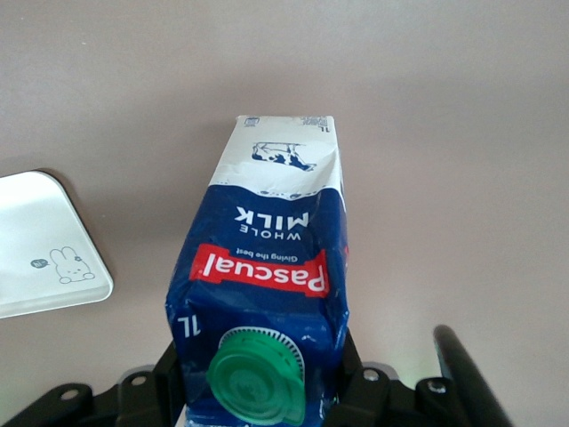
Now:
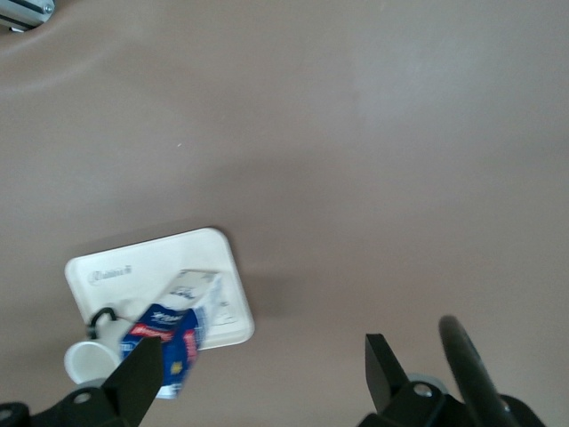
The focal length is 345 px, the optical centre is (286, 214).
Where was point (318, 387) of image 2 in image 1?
hidden
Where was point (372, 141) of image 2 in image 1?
[229, 58]
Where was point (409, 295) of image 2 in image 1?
hidden
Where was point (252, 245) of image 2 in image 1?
[98, 191]
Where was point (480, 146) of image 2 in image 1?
[366, 67]
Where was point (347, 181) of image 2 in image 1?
[202, 112]
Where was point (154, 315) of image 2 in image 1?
out of view
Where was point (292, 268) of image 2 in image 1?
[150, 217]
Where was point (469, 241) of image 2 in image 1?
[354, 187]
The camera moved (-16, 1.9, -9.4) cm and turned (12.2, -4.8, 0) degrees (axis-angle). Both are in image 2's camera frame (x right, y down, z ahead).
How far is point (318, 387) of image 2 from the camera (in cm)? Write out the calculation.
Same point in image 1: hidden, so can't triangulate
Estimated depth ≈ 63.4 cm
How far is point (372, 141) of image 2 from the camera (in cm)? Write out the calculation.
Same point in image 1: (229, 58)
Lens distortion: small
With the camera's turn undone = (229, 58) rotated by (-12.2, 4.8, 0) degrees = (261, 141)
Shift in x = 261 - 372 = -111 px
Pixels from centre = 261 - 286 = -25 px
Depth = (focal length * move right - pixels from centre * move ahead) / shift = (345 * (-16) - (-25) * (-9.4)) / (-111) = (-5520 - 235) / (-111) = -5755 / (-111) = 51.8 cm
